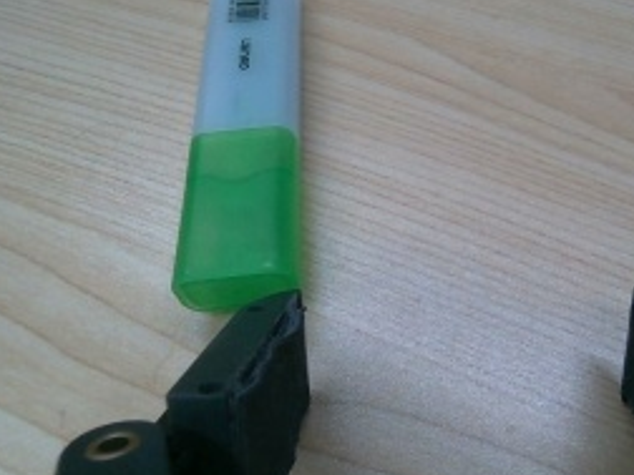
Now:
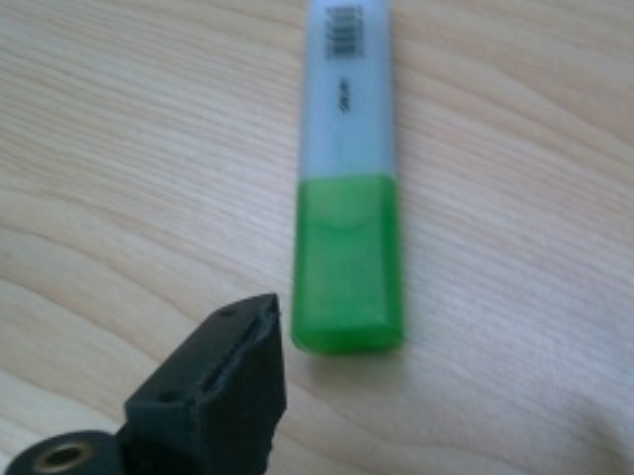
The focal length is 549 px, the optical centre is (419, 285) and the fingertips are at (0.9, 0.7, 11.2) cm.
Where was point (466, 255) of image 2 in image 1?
[375, 212]
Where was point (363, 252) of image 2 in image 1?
[255, 201]
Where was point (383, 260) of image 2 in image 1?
[277, 208]
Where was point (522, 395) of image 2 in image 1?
[429, 348]
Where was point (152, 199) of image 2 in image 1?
[38, 169]
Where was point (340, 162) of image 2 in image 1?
[236, 117]
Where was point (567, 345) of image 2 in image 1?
[478, 296]
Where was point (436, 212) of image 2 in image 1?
[345, 172]
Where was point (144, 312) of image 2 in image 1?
[22, 282]
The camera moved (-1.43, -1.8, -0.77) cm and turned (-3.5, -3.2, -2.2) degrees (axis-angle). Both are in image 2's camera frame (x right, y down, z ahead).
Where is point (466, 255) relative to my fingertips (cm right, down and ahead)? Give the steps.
In image 1: (375, 212)
Lens distortion: small
With the camera's turn undone = (375, 212) rotated by (3.5, 3.2, 2.2) degrees = (409, 177)
Parallax in y = 177 - 255 = -78 px
Pixels from centre = 177 - 285 = -108 px
Depth = (focal length · move down - pixels from centre · move ahead) / parallax = (549 · (-1.8) - (-108) · (-0.77)) / (-78) = (-988.2 - 83.16) / (-78) = -1071.36 / (-78) = 13.7 cm
Right of the camera = (x - centre x) · depth / focal length = (466 - 419) · 13.7 / 549 = 1.2 cm
Down from the camera = (y - centre y) · depth / focal length = (255 - 285) · 13.7 / 549 = -0.7 cm
From the fingertips = (right, down, depth) - fingertips = (1.2, -0.7, 13.7) - (0.9, 0.7, 11.2) = (0.3, -1.4, 2.5) cm
Between the fingers? no
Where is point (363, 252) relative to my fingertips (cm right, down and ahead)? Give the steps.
In image 1: (255, 201)
Lens distortion: small
With the camera's turn undone = (255, 201) rotated by (3.5, 3.2, 2.2) degrees = (290, 162)
Parallax in y = 162 - 252 = -90 px
Pixels from centre = 162 - 285 = -123 px
Depth = (focal length · move down - pixels from centre · move ahead) / parallax = (549 · (-1.8) - (-123) · (-0.77)) / (-90) = (-988.2 - 94.71) / (-90) = -1082.91 / (-90) = 12.0 cm
Right of the camera = (x - centre x) · depth / focal length = (363 - 419) · 12.0 / 549 = -1.2 cm
Down from the camera = (y - centre y) · depth / focal length = (252 - 285) · 12.0 / 549 = -0.7 cm
From the fingertips = (right, down, depth) - fingertips = (-1.2, -0.7, 12.0) - (0.9, 0.7, 11.2) = (-2.1, -1.4, 0.8) cm
Between the fingers? maybe
